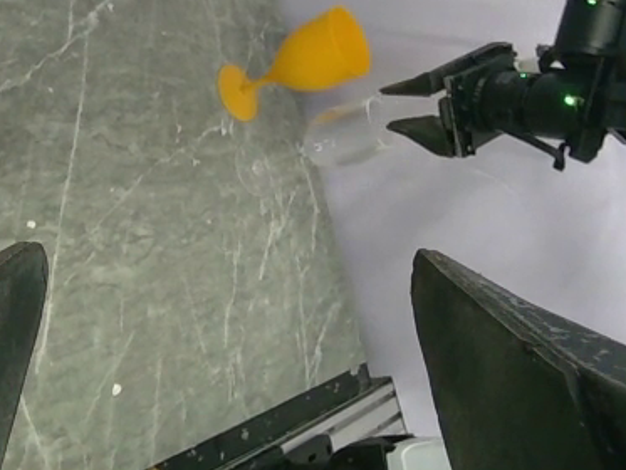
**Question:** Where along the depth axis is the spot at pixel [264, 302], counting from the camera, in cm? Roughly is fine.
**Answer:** 76

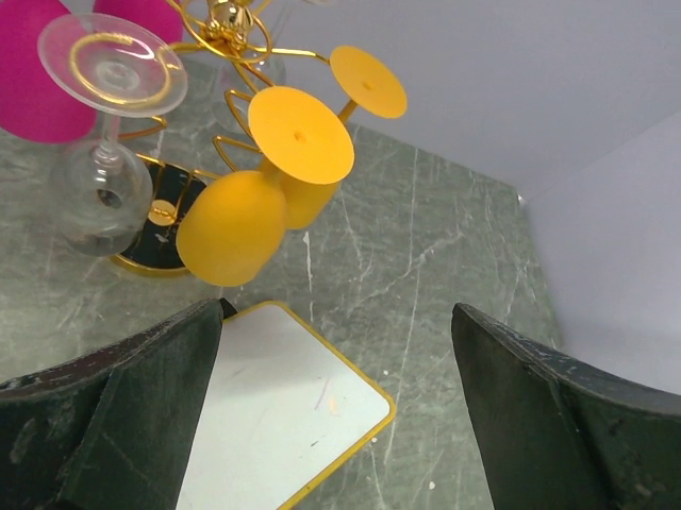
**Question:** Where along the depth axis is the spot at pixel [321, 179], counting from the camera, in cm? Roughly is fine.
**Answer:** 25

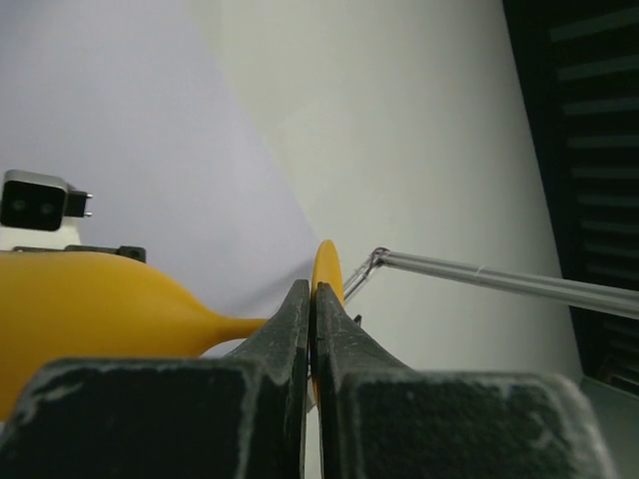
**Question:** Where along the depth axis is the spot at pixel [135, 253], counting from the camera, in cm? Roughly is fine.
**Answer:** 33

